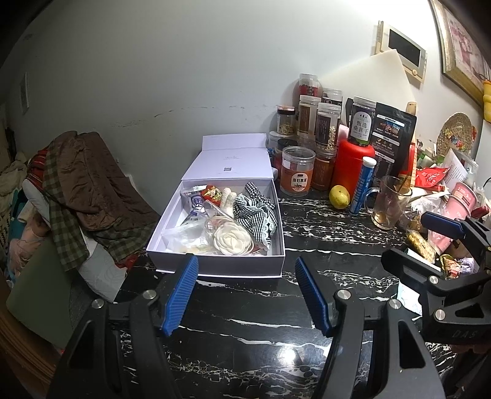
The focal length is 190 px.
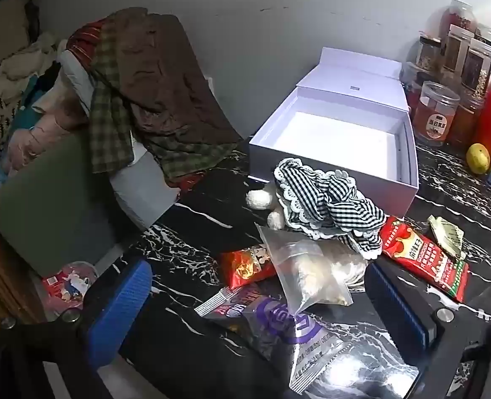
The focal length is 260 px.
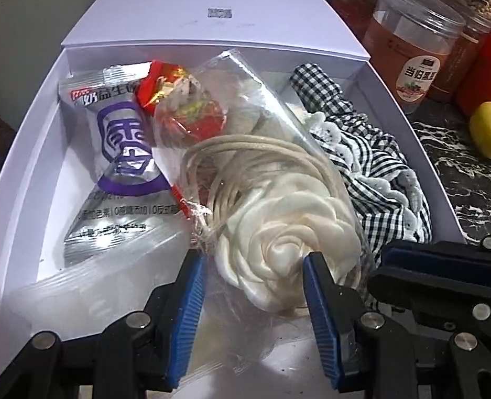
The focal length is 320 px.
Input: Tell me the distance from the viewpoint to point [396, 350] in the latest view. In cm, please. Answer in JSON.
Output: {"value_cm": 6.6}
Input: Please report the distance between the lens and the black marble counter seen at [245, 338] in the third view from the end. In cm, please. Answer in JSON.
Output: {"value_cm": 21.7}
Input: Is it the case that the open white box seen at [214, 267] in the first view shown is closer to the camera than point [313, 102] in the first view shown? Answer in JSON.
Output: {"value": true}
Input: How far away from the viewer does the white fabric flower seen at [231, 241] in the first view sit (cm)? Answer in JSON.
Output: {"value_cm": 32.0}
